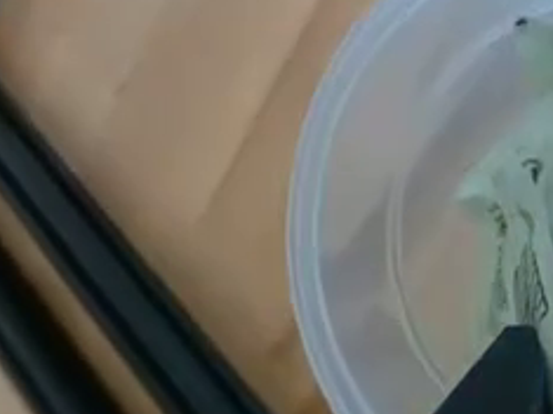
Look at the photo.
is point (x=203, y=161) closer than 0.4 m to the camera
yes
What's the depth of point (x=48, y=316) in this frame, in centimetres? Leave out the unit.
34.1
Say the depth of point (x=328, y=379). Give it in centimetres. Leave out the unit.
14.3
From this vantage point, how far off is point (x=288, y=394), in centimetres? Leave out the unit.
26.1
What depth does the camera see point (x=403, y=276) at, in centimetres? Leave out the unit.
15.4
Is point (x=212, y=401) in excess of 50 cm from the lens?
no
